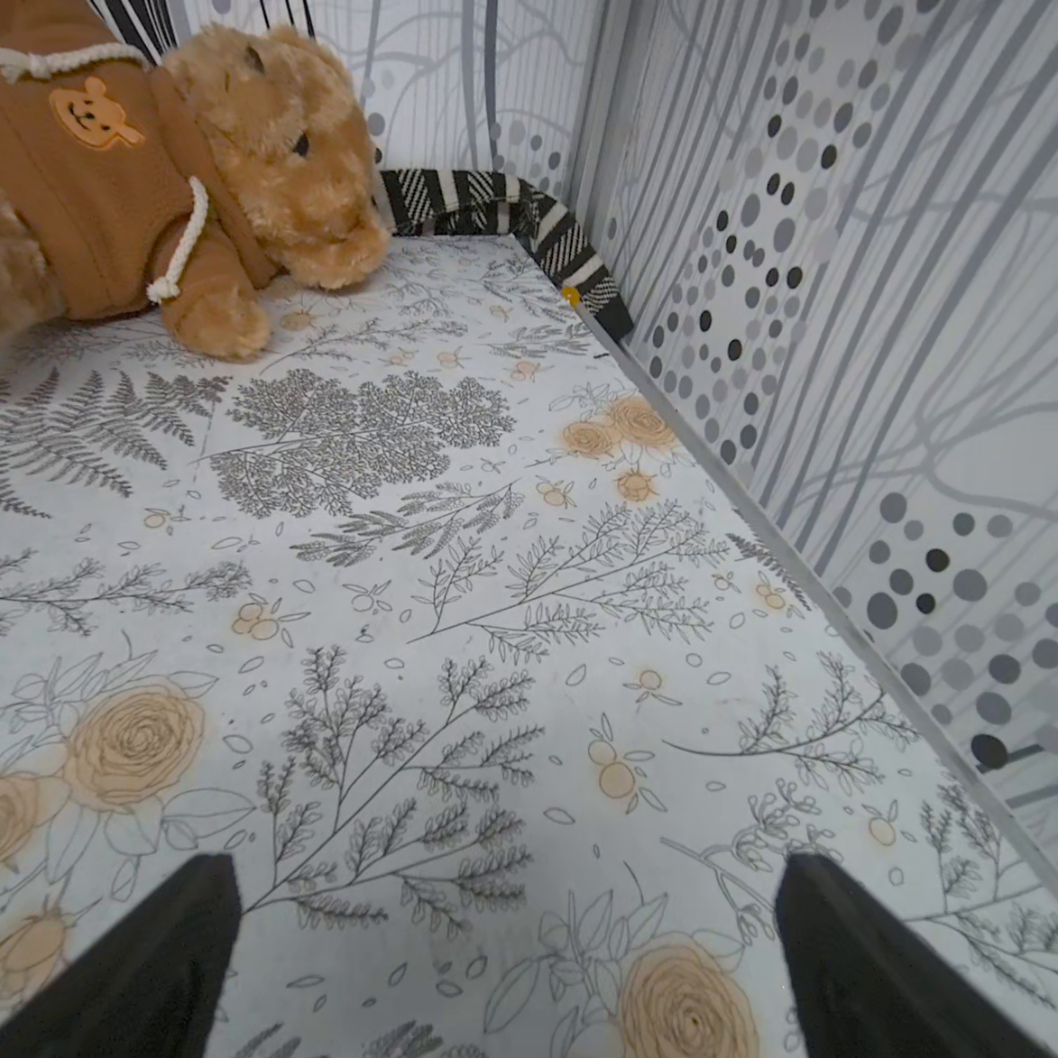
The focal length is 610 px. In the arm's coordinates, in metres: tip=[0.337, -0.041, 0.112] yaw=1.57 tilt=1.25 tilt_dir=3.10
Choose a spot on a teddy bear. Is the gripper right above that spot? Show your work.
Teddy bear: at (25, 178)
Spot straight below the gripper: (462, 1012)
Error right in the picture ≈ -0.221 m
Error up in the picture ≈ 0.268 m
Picture right, in the arm's axes = (cos(yaw), sin(yaw)) = (cos(1.57), sin(1.57)) = (0.001, 1.000)
Picture up, in the arm's axes = (-sin(yaw), cos(yaw)) = (-1.000, 0.001)
Move = error right * picture right + error up * picture up = -0.221 * (0.001, 1.000) + 0.268 * (-1.000, 0.001) = (-0.268, -0.221) m
Goal = tip + move = (0.337, -0.041) + (-0.268, -0.221) = (0.069, -0.262) m
Distance to move = sqrt((-0.268)^2 + (-0.221)^2) = 0.347 m
Lined up (within 0.02 m)? 0.347 >= 0.02, so no
